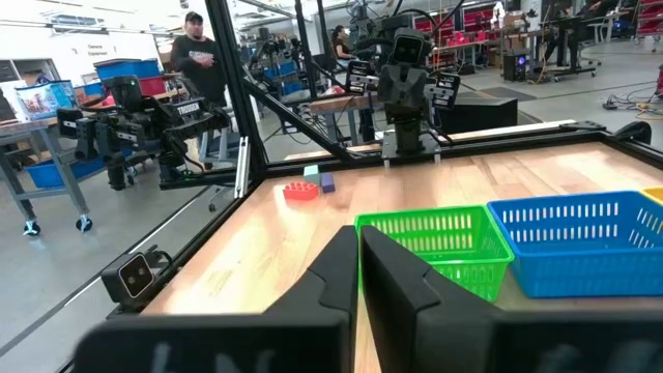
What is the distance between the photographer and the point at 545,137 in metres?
0.680

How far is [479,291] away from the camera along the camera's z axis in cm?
30.6

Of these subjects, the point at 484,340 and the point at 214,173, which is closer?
the point at 484,340

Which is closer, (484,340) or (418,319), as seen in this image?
(484,340)

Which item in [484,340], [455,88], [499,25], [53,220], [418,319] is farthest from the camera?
[499,25]

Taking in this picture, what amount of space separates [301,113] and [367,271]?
2035mm

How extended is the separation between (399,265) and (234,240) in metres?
0.493

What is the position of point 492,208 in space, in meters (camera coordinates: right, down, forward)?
(0.184, 0.028, 0.379)

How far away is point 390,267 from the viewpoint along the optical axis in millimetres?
76

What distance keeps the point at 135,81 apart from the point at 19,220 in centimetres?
382.8

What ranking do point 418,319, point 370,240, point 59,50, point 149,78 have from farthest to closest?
point 59,50 > point 149,78 > point 370,240 > point 418,319

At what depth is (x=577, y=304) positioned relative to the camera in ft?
0.973

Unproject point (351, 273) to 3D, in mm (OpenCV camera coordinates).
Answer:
(5, 19, 72)

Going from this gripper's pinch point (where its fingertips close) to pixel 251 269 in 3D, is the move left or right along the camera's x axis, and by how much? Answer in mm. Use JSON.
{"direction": "left", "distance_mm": 116}

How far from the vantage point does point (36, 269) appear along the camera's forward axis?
2.313 metres

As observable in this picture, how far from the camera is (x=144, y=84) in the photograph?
360.8cm

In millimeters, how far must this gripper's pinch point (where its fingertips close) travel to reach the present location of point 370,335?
230

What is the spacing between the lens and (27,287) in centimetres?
210.6

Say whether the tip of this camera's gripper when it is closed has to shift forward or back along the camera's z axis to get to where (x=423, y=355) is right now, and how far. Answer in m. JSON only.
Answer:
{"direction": "back", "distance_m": 0.052}

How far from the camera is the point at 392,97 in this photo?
55.6 centimetres

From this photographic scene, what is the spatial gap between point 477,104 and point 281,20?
123.00 inches

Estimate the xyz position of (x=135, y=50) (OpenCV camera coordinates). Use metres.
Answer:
(-2.617, -1.789, 4.449)

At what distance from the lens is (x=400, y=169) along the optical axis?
708 mm

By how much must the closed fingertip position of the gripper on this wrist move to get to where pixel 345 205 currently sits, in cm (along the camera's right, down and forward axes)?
(1.6, 1.9, 47.5)

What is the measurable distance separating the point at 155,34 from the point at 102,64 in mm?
1369

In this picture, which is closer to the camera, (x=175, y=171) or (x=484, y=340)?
(x=484, y=340)

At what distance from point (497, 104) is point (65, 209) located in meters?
4.179
